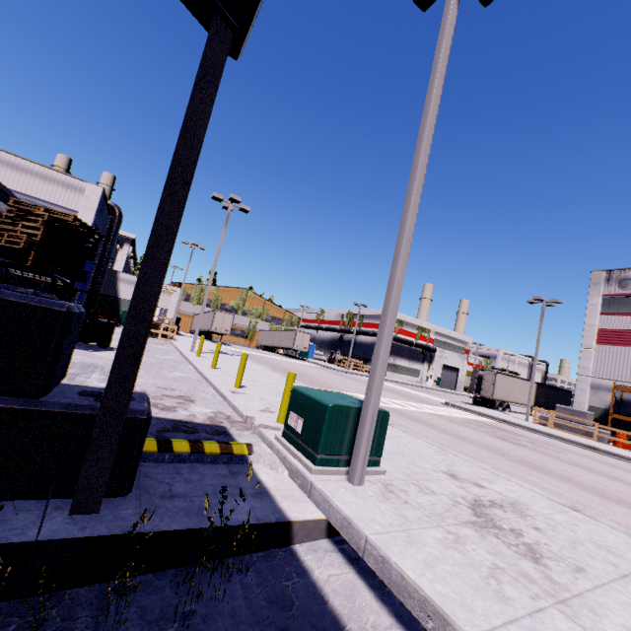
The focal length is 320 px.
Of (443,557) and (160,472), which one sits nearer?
(443,557)

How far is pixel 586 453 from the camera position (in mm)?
16234

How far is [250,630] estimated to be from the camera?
2.68 metres

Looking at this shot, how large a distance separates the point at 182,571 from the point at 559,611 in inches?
141

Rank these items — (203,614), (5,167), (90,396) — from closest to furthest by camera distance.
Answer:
(203,614) < (90,396) < (5,167)

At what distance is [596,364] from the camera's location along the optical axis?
2836 cm

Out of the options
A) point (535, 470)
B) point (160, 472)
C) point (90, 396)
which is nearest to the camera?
point (90, 396)

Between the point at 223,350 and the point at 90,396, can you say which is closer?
the point at 90,396

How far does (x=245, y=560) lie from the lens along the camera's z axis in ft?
11.4

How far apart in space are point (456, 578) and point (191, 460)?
12.1ft

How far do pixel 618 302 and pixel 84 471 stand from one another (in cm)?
3873

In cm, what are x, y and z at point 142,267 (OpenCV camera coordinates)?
(-182, -50, 332)

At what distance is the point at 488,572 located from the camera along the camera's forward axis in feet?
10.7

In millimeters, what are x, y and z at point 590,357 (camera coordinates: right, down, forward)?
(24994, 3814, 28719)

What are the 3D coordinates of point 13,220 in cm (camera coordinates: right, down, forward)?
(-1024, -322, 1069)

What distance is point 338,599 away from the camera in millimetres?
3143

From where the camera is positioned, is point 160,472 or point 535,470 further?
point 535,470

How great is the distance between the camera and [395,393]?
1025 inches

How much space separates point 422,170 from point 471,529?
5.35 metres

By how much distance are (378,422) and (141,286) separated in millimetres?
4205

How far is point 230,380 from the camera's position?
12.0m

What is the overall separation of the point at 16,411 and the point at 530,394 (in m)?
30.2

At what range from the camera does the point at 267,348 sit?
2237 inches
